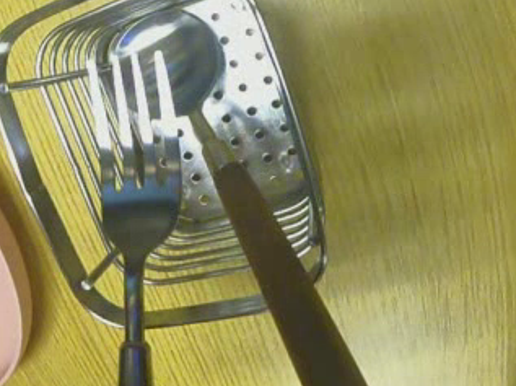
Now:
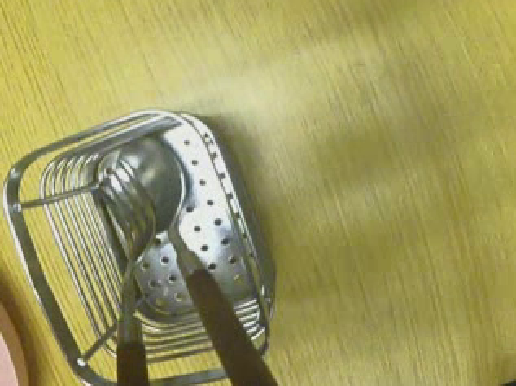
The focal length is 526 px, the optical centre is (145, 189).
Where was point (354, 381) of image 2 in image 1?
[400, 307]
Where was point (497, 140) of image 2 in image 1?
out of view
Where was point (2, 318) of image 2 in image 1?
[1, 228]
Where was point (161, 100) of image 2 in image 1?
out of view
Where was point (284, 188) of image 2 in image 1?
[329, 76]
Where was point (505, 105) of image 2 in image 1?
out of view
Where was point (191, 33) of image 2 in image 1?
out of view
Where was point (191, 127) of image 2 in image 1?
out of view
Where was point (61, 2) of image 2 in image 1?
out of view
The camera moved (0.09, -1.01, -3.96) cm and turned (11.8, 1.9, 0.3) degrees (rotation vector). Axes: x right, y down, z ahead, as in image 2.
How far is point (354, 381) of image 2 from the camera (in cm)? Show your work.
Same point in image 1: (400, 307)
Lens distortion: too large to triangulate
Estimated depth ≈ 24.4 cm
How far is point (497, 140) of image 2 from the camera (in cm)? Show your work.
Same point in image 1: out of view, so can't triangulate
Estimated depth ≈ 21.5 cm
